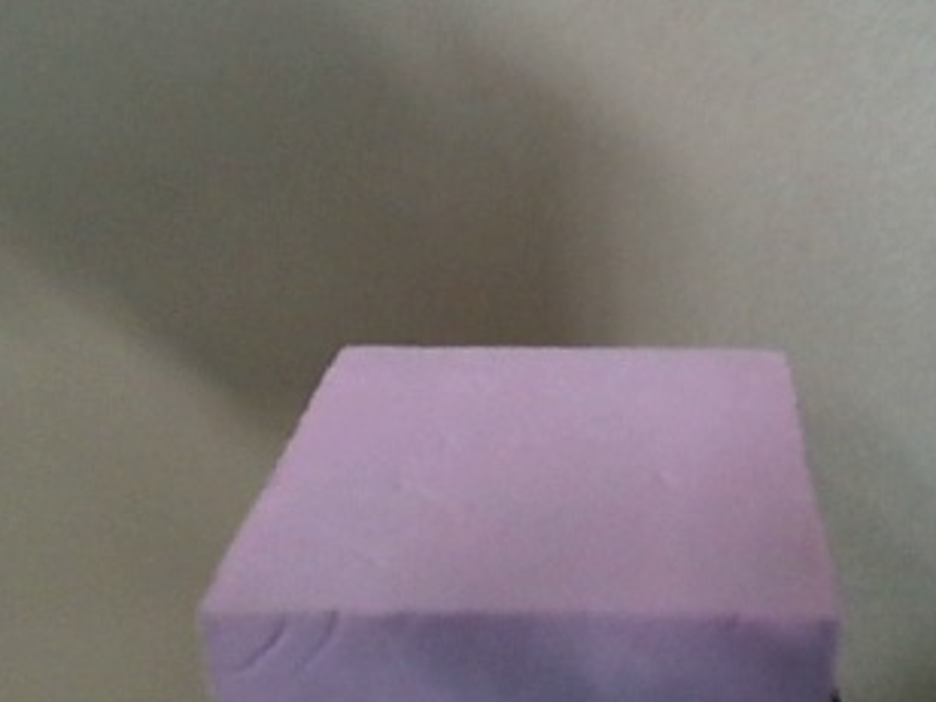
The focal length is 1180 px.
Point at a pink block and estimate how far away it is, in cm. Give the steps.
Pixel: (521, 618)
Opposite edges: (211, 673), (831, 673)
Size in the image = 831 - 211 = 620 px
Real size ≈ 6.1 cm
Distance from the camera = focal length × real size / size in the image = 1180 × 6.1 / 620 = 11.6 cm
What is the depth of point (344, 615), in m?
0.11
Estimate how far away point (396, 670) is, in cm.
11.5
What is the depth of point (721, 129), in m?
0.21
